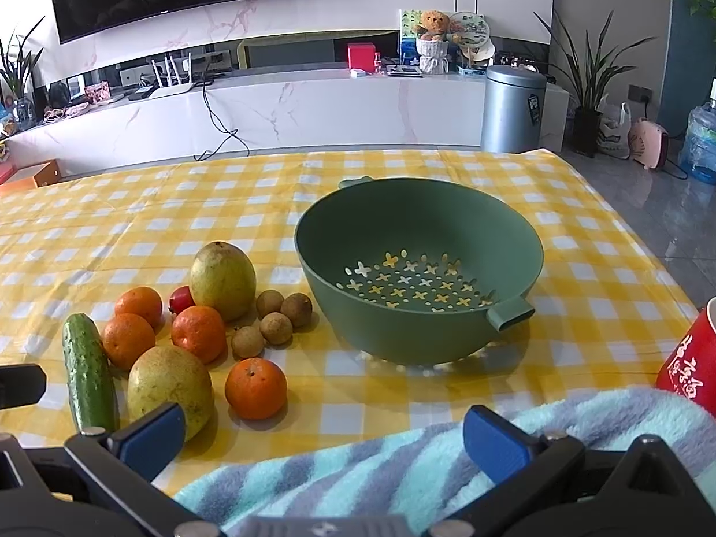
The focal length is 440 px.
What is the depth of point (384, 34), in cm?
169.7
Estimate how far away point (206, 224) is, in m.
0.523
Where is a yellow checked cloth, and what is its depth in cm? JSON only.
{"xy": [51, 252], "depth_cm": 50.9}
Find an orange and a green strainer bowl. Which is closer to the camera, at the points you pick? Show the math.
Orange: at (256, 385), depth ≈ 28.6 cm
Green strainer bowl: at (417, 271), depth ≈ 42.1 cm
Depths: 28.6 < 42.1
Answer: orange
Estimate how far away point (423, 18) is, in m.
1.583
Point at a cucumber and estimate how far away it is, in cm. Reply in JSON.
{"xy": [93, 401], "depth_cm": 27.7}
